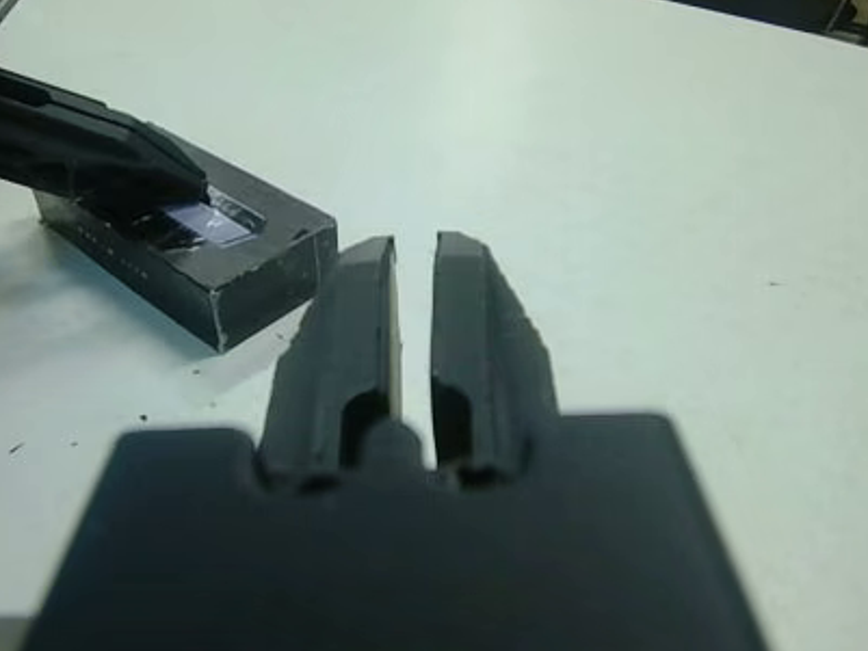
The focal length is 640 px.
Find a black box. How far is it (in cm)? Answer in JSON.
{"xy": [232, 262], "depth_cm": 20.2}
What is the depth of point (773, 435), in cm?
19.1
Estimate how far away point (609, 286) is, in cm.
24.6
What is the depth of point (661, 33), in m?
0.517
